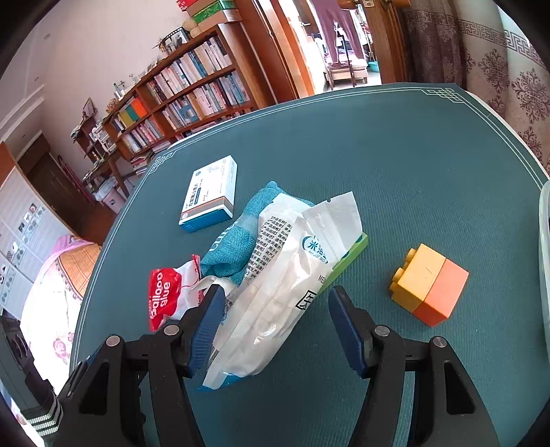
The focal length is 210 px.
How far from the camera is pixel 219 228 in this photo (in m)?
0.224

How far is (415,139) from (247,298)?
24.9cm

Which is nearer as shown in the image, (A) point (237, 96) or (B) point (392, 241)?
(B) point (392, 241)

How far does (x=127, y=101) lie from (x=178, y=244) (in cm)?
181.7

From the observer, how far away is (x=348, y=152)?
8.68 inches

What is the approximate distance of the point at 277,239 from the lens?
12.0cm

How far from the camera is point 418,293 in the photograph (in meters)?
0.092

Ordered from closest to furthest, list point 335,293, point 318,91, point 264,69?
point 335,293, point 264,69, point 318,91

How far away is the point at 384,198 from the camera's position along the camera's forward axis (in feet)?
0.558

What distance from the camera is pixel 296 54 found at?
1.563 metres

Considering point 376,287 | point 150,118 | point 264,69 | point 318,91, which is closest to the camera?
point 376,287

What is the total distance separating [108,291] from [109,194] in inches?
111.77

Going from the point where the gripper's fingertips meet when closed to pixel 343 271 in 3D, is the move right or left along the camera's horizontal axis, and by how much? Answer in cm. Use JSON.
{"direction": "right", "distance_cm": 4.9}

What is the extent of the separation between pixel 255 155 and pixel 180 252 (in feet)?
0.544

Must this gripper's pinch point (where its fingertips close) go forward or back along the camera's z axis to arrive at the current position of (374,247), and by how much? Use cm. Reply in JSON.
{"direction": "forward", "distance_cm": 2.1}

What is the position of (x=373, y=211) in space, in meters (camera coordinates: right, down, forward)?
(0.084, -0.018, 0.167)

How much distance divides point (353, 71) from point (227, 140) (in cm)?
293.6

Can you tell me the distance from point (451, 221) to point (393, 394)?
154 mm

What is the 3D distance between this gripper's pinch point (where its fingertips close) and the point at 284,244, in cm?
3.3

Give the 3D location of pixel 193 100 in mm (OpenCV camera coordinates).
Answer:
(-530, -849, 1094)

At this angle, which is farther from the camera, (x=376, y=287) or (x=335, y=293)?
(x=376, y=287)

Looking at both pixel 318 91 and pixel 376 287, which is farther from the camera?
pixel 318 91

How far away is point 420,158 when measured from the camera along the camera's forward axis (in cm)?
17.8

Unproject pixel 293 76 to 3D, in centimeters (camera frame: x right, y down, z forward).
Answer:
(11.1, -96.8, 105.0)

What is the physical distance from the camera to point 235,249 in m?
0.146

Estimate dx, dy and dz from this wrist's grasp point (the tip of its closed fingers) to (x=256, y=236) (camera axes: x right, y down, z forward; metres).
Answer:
(-0.015, -0.034, 0.021)

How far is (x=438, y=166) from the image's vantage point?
16.3cm
